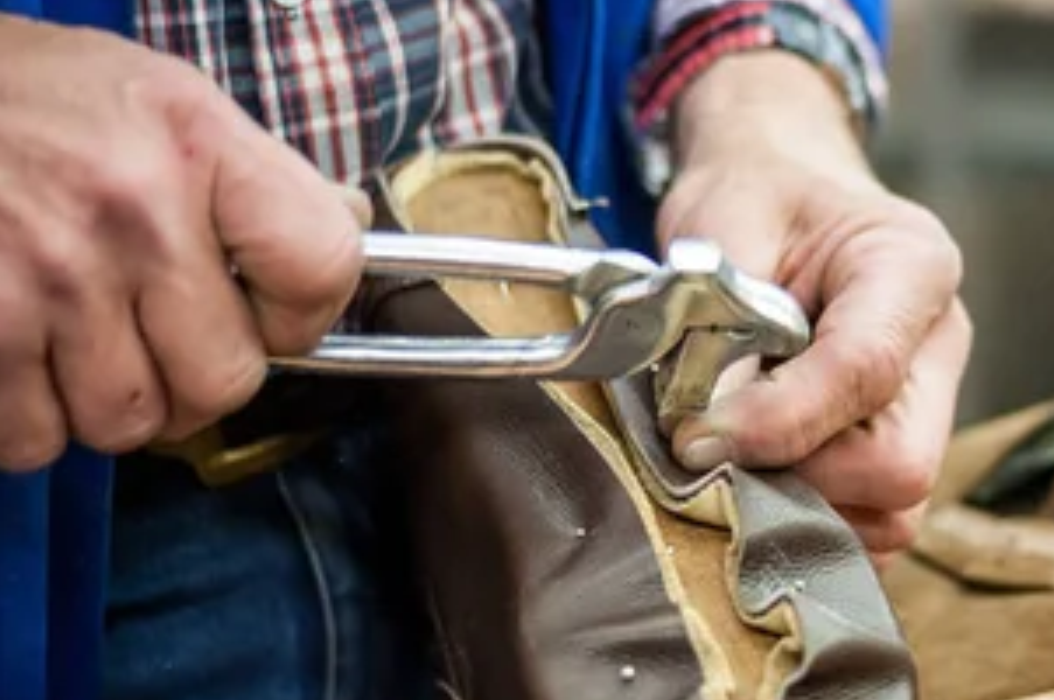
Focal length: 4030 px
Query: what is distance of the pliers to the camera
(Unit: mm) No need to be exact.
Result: 1050 mm.
